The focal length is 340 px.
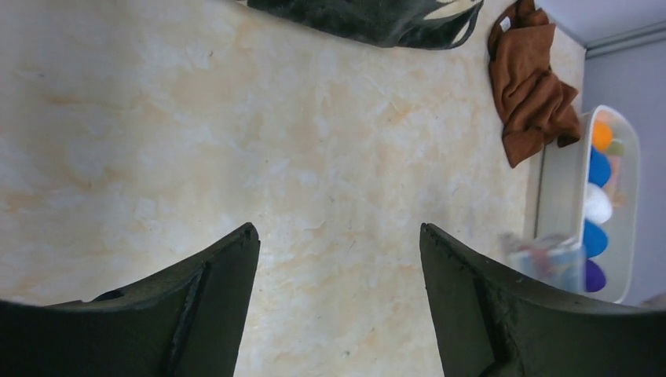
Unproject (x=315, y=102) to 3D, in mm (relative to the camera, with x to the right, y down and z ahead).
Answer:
(-24, -87, 345)

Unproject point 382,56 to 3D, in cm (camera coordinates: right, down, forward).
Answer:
(5.2, -15.5, 39.6)

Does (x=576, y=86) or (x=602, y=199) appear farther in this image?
(x=576, y=86)

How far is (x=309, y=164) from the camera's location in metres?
0.343

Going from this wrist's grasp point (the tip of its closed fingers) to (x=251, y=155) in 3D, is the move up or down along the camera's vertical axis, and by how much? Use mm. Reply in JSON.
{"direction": "up", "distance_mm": 50}

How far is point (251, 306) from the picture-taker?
31.3 cm

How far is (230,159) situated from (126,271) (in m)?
0.119

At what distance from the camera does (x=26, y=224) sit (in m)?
0.222

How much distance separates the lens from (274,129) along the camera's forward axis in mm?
321

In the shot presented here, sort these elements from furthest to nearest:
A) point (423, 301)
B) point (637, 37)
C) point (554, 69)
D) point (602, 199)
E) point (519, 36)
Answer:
point (637, 37), point (554, 69), point (602, 199), point (519, 36), point (423, 301)

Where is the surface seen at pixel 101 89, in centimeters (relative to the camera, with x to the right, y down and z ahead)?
(-17.2, -7.1, 24.3)

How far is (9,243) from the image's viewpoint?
0.218 metres

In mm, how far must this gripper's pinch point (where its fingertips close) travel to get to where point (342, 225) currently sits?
221

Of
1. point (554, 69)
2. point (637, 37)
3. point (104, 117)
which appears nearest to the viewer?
point (104, 117)

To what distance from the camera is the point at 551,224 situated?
0.592 meters

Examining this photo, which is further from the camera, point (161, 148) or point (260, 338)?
point (260, 338)

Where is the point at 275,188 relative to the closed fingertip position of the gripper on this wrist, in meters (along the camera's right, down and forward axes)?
(-0.060, -0.020, 0.174)

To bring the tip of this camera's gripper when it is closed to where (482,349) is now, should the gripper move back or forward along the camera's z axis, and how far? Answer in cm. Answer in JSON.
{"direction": "back", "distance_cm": 6.3}

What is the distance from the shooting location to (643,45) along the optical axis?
27.77 inches

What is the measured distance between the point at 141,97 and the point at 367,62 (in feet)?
0.766

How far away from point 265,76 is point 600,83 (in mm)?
814

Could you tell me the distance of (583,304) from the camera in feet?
0.212

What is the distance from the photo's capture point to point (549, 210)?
1.967ft

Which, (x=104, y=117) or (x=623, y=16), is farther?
(x=623, y=16)

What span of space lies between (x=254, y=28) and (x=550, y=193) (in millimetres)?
563

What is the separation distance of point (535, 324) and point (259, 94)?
0.294 metres

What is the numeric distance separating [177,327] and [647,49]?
0.980 metres
